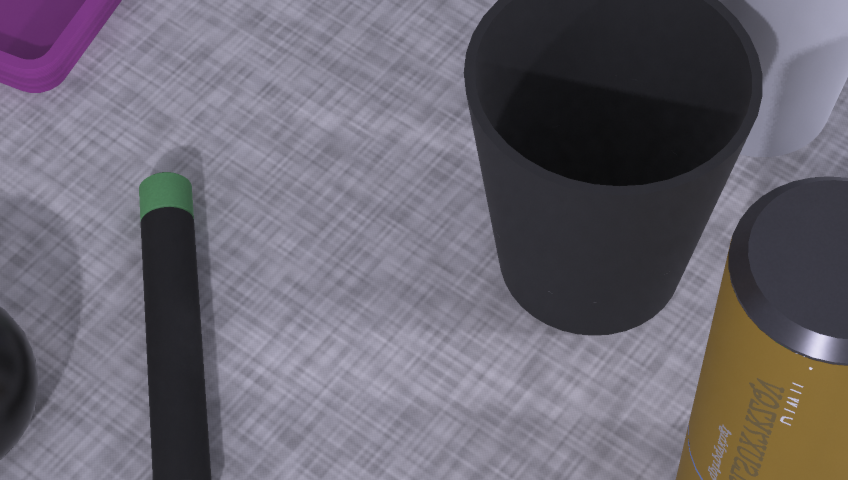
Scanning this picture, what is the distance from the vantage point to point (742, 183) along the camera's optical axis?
622mm

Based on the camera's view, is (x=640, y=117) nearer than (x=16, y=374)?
No

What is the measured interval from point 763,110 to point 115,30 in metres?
0.225

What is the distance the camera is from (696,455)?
511 mm

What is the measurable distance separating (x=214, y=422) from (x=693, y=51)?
18.1cm

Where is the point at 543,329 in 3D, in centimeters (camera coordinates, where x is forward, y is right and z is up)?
(59.0, 3.7, -2.8)

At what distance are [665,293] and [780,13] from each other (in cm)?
9.2

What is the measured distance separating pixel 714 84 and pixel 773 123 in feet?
0.199

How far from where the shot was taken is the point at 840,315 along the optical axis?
17.14 inches

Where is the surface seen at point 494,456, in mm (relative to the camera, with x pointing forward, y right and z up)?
(566, 21, -65)

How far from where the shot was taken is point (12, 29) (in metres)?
0.656

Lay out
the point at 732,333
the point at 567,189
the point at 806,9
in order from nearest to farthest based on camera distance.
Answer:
the point at 732,333 → the point at 567,189 → the point at 806,9

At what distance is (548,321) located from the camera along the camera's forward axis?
0.589m

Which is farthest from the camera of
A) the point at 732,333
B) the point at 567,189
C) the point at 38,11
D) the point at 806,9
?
the point at 38,11

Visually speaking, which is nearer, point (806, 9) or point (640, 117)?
point (806, 9)

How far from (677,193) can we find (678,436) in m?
0.092

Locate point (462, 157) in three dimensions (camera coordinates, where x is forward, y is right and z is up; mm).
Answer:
(628, 13, 27)

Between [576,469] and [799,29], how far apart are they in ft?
0.481

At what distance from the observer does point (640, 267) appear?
0.549 metres

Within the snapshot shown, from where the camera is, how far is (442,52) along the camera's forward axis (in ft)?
2.144

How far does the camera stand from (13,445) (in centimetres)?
54.6

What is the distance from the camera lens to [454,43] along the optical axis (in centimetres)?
65.6
